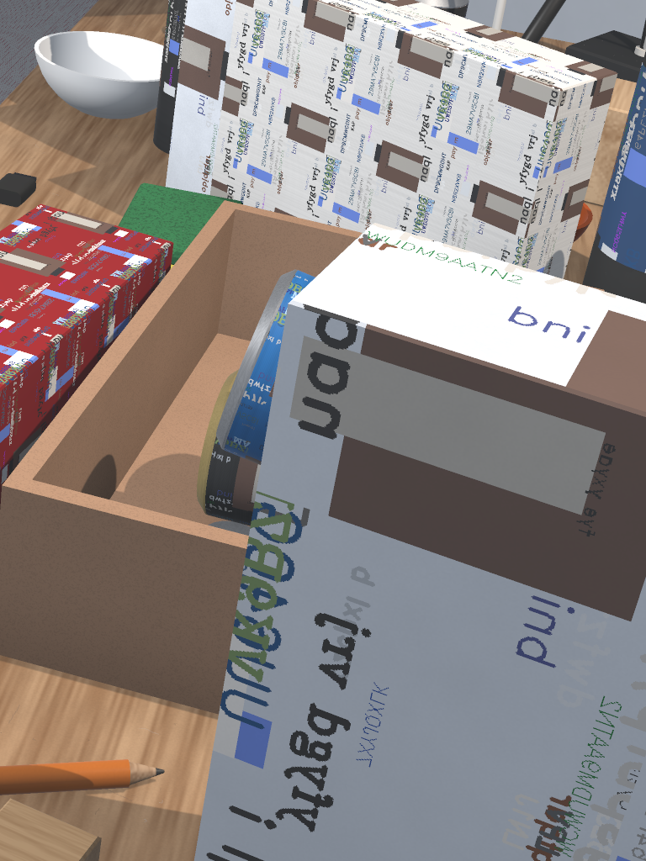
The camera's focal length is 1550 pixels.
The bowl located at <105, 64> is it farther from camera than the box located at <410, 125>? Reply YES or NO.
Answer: YES
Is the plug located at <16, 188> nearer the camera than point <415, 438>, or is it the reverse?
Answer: Point <415, 438>
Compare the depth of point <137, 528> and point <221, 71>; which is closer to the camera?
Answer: Point <137, 528>
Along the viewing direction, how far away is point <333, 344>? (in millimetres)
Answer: 367 mm
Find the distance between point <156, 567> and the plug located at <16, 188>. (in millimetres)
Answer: 453 mm
